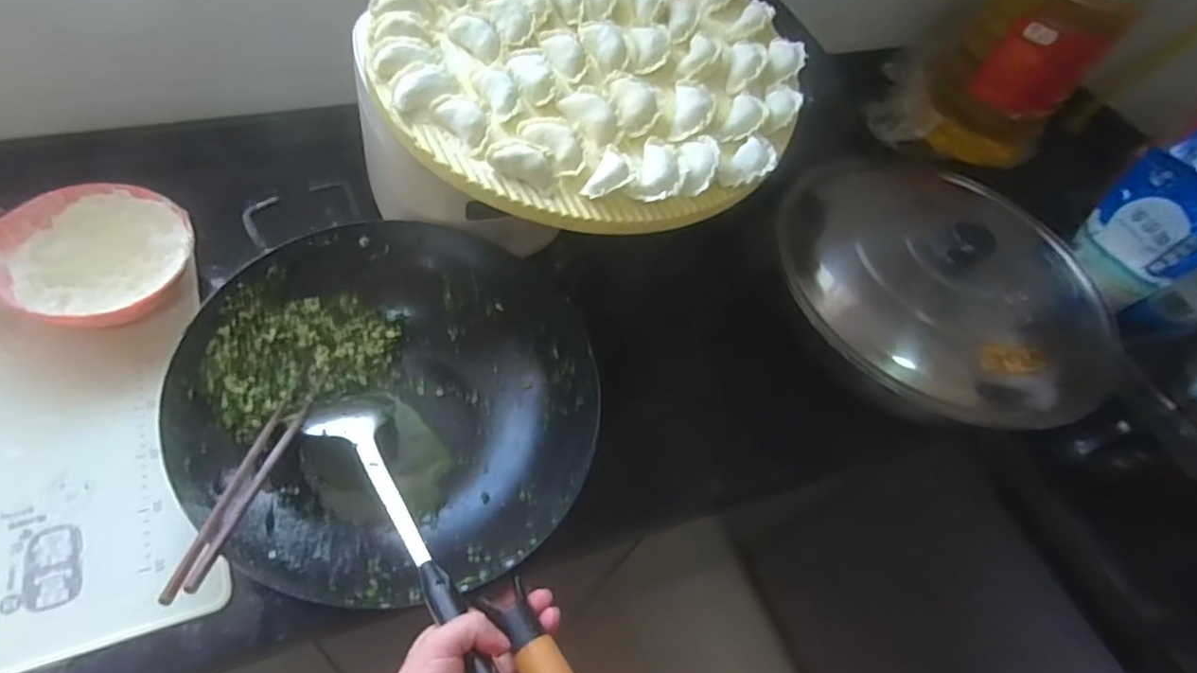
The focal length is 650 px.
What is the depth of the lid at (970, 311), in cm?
63.3
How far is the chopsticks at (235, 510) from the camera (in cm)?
47.2
